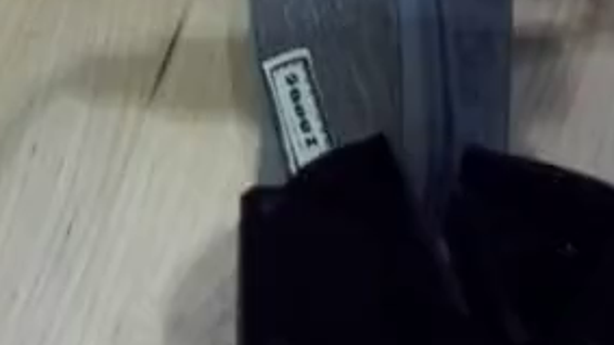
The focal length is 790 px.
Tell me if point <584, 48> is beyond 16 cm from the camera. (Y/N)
Y.
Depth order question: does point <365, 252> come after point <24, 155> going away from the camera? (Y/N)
N.
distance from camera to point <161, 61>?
27 cm.
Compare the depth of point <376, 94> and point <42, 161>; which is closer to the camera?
Point <376, 94>.
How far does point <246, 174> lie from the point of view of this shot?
27 cm.
